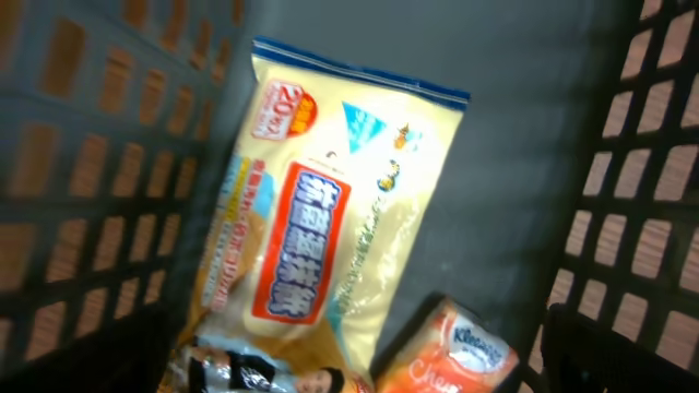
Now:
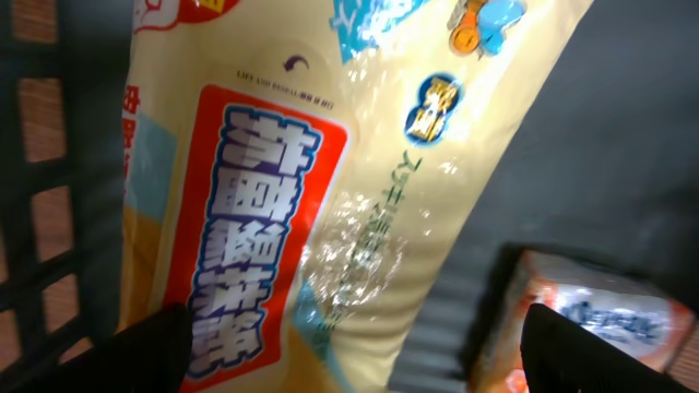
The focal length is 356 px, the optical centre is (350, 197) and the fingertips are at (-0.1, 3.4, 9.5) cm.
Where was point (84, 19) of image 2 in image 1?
[217, 130]
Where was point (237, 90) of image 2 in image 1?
[305, 164]
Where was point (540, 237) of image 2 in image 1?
[449, 289]
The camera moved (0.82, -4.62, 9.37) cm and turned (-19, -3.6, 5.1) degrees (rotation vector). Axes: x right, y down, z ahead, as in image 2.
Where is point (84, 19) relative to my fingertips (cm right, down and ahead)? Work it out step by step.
Match in image 1: (217, 130)
Lens distortion: small
With the camera's turn undone = (217, 130) rotated by (19, 3.6, -5.1) degrees = (216, 11)
Shift in x = 216 - 84 = 132 px
Pixels from centre = 216 - 350 = -134 px
Depth = (focal length * move right - pixels from centre * move ahead) / shift = (356 * 0.82 - (-134) * 9.37) / 132 = (291.92 - (-1255.58)) / 132 = 1547.5 / 132 = 11.7 cm
Right of the camera ~ -8.9 cm
Down from the camera ~ -5.9 cm
Offset = (right, down, depth) - fingertips = (-8.9, -5.9, 11.7) - (-0.1, 3.4, 9.5) = (-8.8, -9.3, 2.2) cm
Between the fingers? no
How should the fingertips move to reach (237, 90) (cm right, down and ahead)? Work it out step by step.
Match in image 1: (305, 164)
Lens distortion: small
With the camera's turn undone = (305, 164) rotated by (19, 3.6, -5.1) degrees = (316, 41)
Shift in x = 316 - 237 = 79 px
Pixels from centre = 316 - 350 = -34 px
Depth = (focal length * move right - pixels from centre * move ahead) / shift = (356 * 0.82 - (-34) * 9.37) / 79 = (291.92 - (-318.58)) / 79 = 610.5 / 79 = 7.7 cm
Right of the camera = (x - centre x) * depth / focal length = (237 - 350) * 7.7 / 356 = -2.4 cm
Down from the camera = (y - centre y) * depth / focal length = (90 - 197) * 7.7 / 356 = -2.3 cm
Offset = (right, down, depth) - fingertips = (-2.4, -2.3, 7.7) - (-0.1, 3.4, 9.5) = (-2.3, -5.7, -1.8) cm
Between the fingers? no
